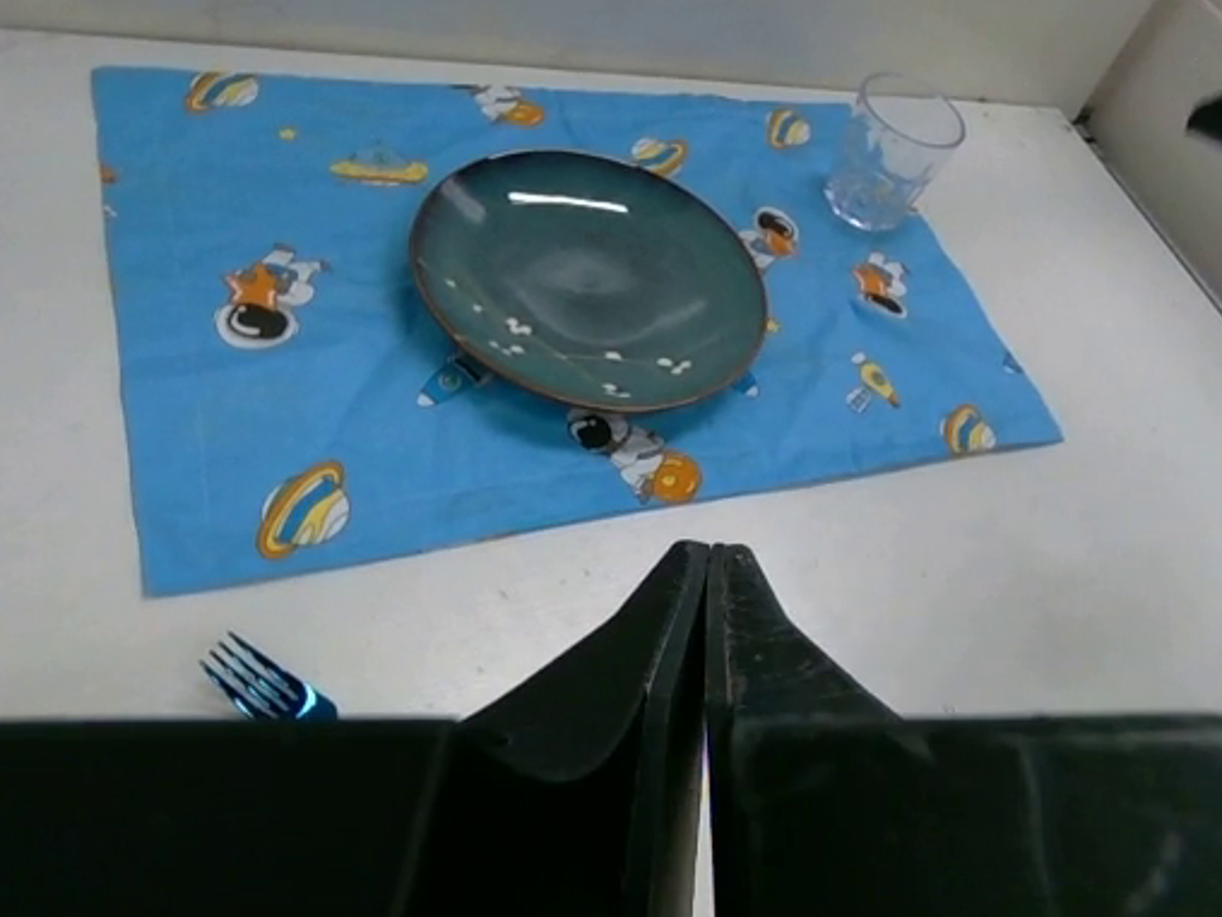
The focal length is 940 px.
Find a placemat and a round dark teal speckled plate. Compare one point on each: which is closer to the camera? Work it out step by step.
Placemat: pixel (311, 429), depth ≈ 46.6 cm
Round dark teal speckled plate: pixel (578, 273), depth ≈ 58.0 cm
Depths: 46.6 < 58.0
Answer: placemat
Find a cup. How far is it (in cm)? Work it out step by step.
Position in the image: (898, 164)
Edges: (849, 125), (927, 182)
Size in pixels = sqrt((927 - 849)^2 + (182 - 125)^2) = 97 px
Real size ≈ 7.1 cm
Distance from the camera = focal length * real size / size in pixels = 940 * 7.1 / 97 = 68.8 cm
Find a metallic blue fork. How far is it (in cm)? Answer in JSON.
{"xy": [263, 689], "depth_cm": 38.4}
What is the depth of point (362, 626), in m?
0.419
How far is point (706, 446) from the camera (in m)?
0.545
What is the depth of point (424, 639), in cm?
42.5
